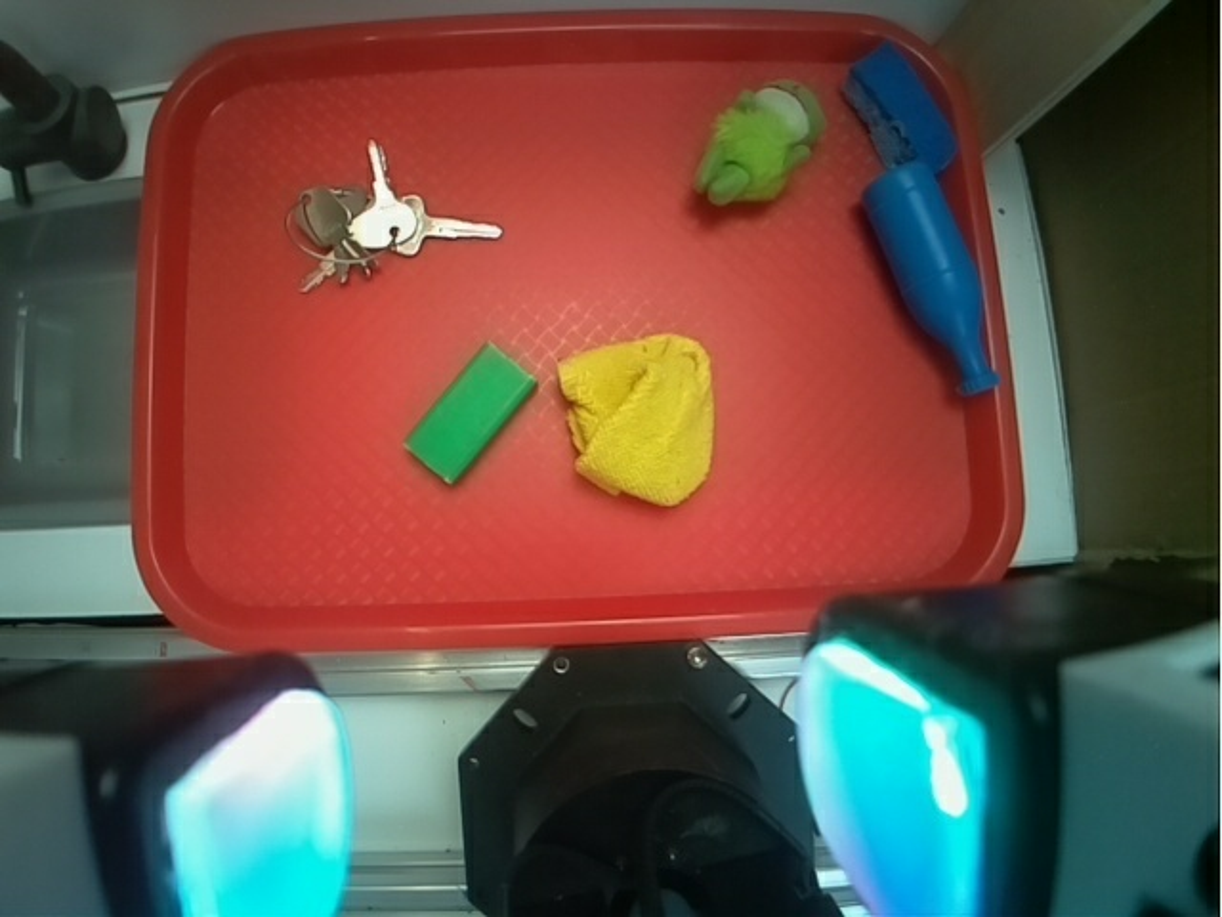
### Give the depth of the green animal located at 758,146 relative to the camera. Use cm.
27.9 centimeters

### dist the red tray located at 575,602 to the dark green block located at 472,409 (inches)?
3.9 inches

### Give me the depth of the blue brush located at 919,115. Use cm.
29.3 centimeters

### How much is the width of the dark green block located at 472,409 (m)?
0.031 meters

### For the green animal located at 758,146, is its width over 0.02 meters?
yes

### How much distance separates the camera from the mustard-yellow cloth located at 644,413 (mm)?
272 millimeters

